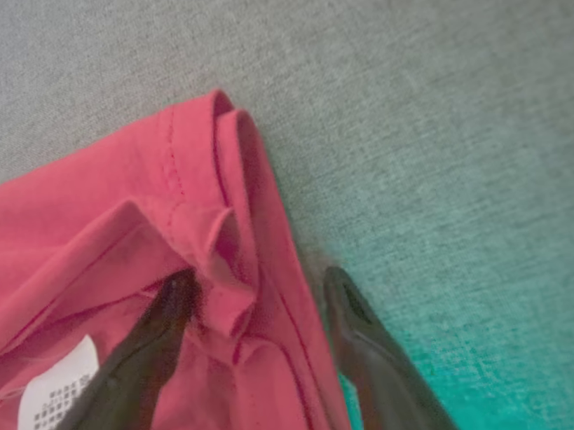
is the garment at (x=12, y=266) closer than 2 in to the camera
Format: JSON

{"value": false}

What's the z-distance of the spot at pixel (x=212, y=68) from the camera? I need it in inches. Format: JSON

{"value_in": 4.6}

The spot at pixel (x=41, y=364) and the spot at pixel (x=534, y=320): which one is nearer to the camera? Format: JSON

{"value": "spot at pixel (x=534, y=320)"}

